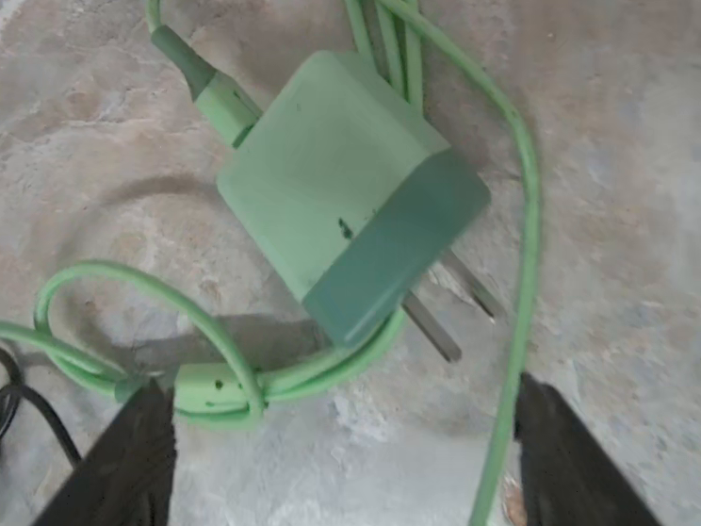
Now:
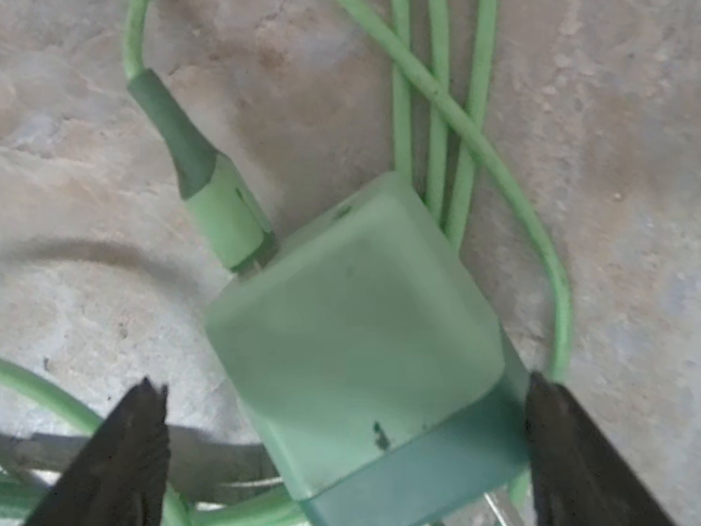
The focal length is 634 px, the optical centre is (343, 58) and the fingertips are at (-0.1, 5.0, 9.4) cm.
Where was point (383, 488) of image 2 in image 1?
[358, 272]
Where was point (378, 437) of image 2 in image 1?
[343, 230]
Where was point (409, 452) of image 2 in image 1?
[369, 235]
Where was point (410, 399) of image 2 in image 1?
[360, 193]
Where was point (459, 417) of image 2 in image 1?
[398, 194]
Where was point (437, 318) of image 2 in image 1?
[365, 123]
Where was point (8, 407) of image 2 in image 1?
[126, 324]
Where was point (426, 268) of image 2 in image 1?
[355, 94]
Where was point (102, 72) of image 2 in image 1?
[145, 48]
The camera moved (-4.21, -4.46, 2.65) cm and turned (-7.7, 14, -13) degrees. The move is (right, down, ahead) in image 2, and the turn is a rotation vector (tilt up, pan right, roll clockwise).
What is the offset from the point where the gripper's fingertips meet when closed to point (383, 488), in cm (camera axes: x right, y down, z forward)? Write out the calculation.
Same point in image 1: (358, 272)
Lens distortion: small
Without the rotation = (358, 272) rotated by (7.7, -14, 13) degrees = (165, 167)
Shift in y = 167 - 488 = -321 px
Pixels from centre = 167 - 58 = 109 px
Depth = (focal length * move down - pixels from centre * move ahead) / shift = (634 * (-4.46) - 109 * 2.65) / (-321) = (-2827.64 - 288.85) / (-321) = -3116.49 / (-321) = 9.7 cm
Right of the camera: about 0.6 cm
Down from the camera: about 6.1 cm
From the fingertips = (right, down, depth) - fingertips = (0.6, 6.1, 9.7) - (-0.1, 5.0, 9.4) = (0.7, 1.1, 0.3) cm
If I closed now, would that point be between the fingertips? maybe
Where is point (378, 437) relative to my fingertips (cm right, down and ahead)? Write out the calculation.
Same point in image 1: (343, 230)
Lens distortion: small
Without the rotation = (343, 230) rotated by (7.7, -14, 13) degrees = (158, 124)
Shift in y = 124 - 437 = -313 px
Pixels from centre = 124 - 58 = 66 px
Depth = (focal length * move down - pixels from centre * move ahead) / shift = (634 * (-4.46) - 66 * 2.65) / (-313) = (-2827.64 - 174.9) / (-313) = -3002.54 / (-313) = 9.6 cm
Right of the camera: about 0.5 cm
Down from the camera: about 5.3 cm
From the fingertips = (right, down, depth) - fingertips = (0.5, 5.3, 9.6) - (-0.1, 5.0, 9.4) = (0.6, 0.3, 0.2) cm
If I closed now, would that point be between the fingertips? yes
